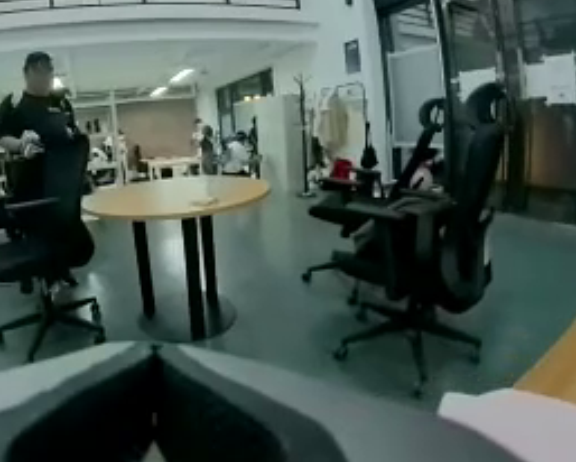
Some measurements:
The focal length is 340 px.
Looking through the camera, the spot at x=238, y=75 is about 598.3 centimetres away.
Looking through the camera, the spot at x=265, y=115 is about 570.9 centimetres away.
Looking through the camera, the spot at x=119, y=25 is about 338.5 centimetres away.
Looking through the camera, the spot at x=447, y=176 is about 433.5 centimetres away.
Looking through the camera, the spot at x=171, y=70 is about 497.0 centimetres away.
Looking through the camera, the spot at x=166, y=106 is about 528.7 centimetres away.
